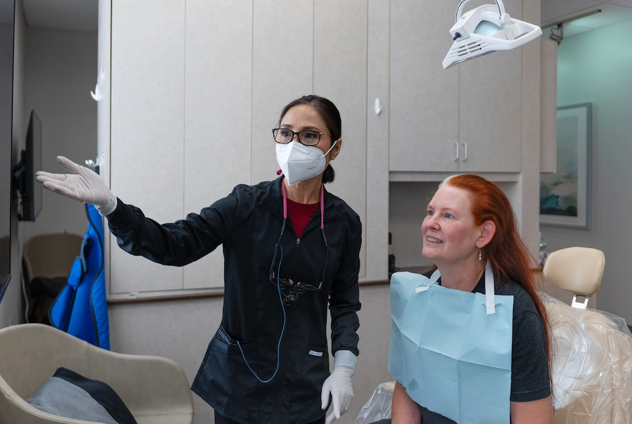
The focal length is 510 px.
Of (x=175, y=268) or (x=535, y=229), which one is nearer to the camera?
(x=175, y=268)

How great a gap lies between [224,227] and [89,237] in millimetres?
1110

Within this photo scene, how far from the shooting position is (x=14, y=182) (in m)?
2.38

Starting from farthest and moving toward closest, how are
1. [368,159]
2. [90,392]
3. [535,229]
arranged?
[535,229] > [368,159] > [90,392]

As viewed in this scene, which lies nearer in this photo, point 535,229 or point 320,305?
point 320,305

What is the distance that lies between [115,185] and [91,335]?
72 centimetres

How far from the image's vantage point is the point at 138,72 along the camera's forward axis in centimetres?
252

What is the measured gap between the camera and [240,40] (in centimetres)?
272

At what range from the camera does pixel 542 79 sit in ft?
12.0

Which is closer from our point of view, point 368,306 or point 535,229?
point 368,306

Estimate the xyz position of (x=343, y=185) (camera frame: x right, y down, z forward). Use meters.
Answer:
(0.16, -0.16, 2.99)

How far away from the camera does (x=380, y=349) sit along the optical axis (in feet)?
10.2

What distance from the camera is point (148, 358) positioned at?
232 cm

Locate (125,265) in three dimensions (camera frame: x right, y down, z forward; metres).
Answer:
(-0.95, 0.27, 2.54)

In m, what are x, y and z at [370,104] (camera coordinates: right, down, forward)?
(0.32, -0.64, 3.04)

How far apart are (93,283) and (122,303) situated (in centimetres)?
21

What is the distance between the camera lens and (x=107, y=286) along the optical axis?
251 centimetres

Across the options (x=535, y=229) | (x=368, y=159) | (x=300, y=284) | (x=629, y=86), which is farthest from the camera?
(x=629, y=86)

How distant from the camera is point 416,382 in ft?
5.17

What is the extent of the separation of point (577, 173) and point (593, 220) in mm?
499

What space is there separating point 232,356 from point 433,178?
2.09 m

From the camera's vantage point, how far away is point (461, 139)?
11.0 ft

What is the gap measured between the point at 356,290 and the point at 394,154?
1515 mm
